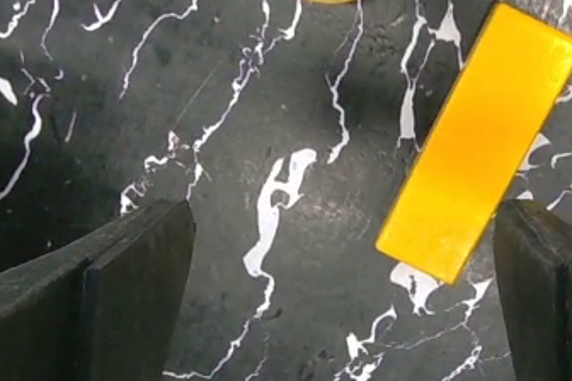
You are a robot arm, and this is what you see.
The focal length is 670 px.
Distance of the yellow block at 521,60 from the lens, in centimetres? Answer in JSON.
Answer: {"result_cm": 20}
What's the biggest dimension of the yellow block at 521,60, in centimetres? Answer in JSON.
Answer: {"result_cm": 9}
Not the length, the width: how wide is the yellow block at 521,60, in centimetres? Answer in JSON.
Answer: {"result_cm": 3}
